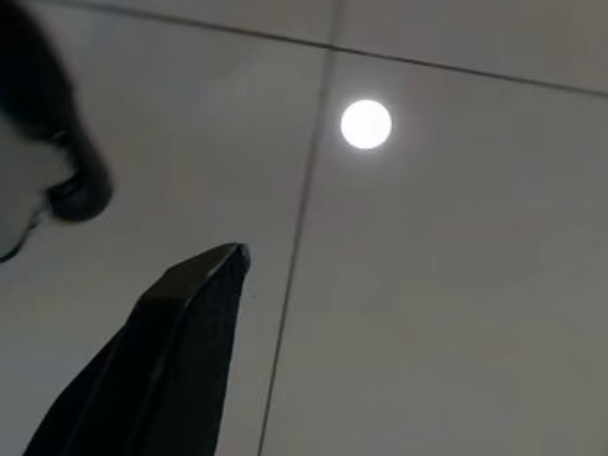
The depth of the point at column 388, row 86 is 70 cm.
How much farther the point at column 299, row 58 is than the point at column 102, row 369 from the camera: 60 cm.
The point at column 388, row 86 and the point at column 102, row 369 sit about 65 cm from each other.
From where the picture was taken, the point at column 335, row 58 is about 68 cm away.
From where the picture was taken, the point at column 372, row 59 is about 69 cm away.
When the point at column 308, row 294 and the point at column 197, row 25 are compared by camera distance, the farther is the point at column 308, row 294.
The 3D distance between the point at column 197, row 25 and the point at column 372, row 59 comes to 17 cm.
